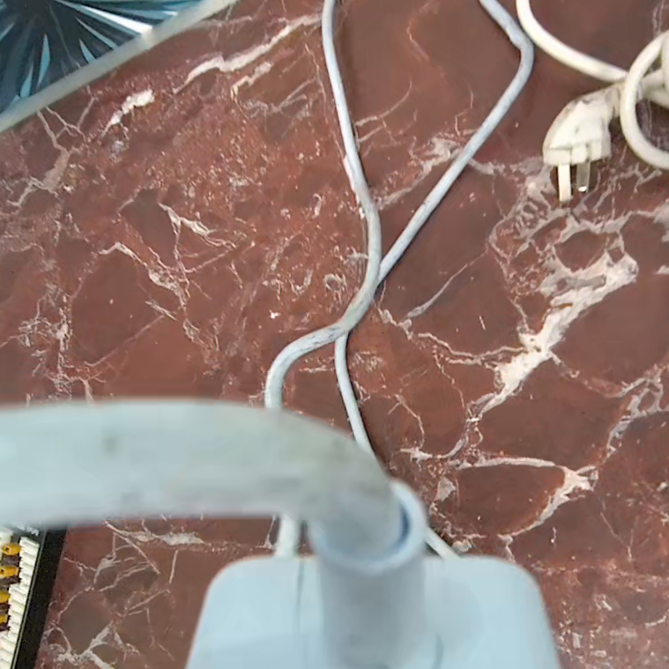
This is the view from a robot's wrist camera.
### Give your best guess for how wide the plug at pixel (580, 133) is.
[a] 191 mm
[b] 61 mm
[c] 108 mm
[d] 34 mm
d

### Along the viewing direction, how far away is the plug at pixel (580, 133)?
[a] 159 mm
[b] 311 mm
b

